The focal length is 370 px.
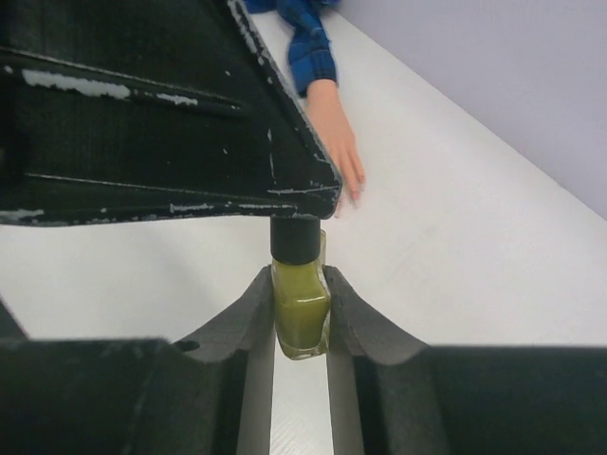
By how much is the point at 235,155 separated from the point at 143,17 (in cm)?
3.2

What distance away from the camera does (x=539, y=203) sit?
58.3 centimetres

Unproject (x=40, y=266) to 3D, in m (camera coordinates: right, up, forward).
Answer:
(-0.285, -0.038, 0.396)

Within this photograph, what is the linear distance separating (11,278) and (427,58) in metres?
0.688

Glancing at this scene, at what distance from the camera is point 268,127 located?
88 millimetres

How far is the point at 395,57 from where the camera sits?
2.269 ft

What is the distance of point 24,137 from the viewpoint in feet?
0.208

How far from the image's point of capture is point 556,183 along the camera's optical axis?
0.613m

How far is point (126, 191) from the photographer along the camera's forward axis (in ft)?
0.248

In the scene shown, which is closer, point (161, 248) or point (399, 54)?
point (161, 248)

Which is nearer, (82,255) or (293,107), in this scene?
(293,107)

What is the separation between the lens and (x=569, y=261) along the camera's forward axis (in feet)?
1.763

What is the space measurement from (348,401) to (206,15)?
0.265 feet

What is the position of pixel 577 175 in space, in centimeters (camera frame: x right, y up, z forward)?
(44.1, 9.1, 59.3)

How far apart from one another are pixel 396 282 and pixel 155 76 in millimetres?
432

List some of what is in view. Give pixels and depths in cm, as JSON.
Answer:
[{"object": "nails", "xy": [357, 197], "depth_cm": 50.7}, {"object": "yellow-green bottle", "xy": [302, 320], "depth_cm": 11.4}, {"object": "blue plaid sleeve", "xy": [308, 38], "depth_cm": 60.3}]

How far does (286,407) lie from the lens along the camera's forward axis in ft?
1.232

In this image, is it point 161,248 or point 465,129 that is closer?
point 161,248
